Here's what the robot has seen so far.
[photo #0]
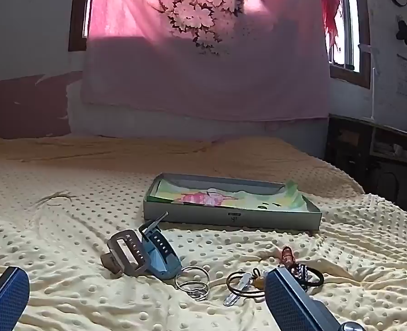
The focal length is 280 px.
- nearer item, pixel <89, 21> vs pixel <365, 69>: pixel <89, 21>
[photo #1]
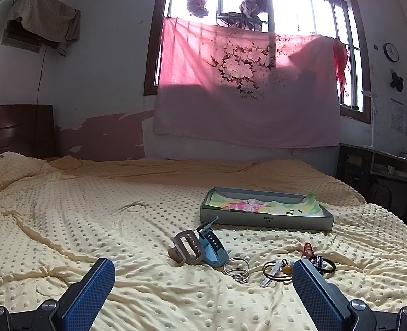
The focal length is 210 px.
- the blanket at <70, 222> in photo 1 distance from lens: 42 cm
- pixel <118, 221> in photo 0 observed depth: 47 cm
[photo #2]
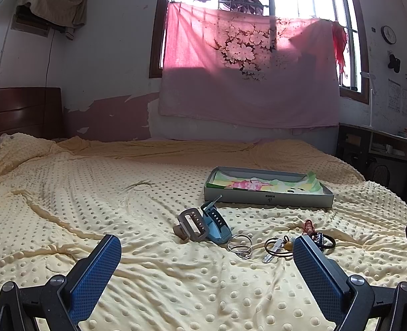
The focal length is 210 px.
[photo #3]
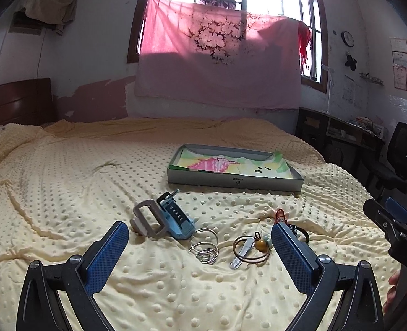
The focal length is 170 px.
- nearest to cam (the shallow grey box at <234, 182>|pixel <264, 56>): the shallow grey box at <234, 182>
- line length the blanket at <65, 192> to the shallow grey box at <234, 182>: 39 cm
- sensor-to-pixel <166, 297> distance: 14 cm
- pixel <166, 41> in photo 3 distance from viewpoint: 105 cm
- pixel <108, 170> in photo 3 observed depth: 43 cm
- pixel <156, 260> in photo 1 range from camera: 30 cm
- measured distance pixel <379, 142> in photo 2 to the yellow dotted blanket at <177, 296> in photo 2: 149 cm
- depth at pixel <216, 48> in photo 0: 138 cm
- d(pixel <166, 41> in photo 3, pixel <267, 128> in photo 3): 102 cm
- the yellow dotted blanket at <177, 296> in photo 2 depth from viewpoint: 21 cm
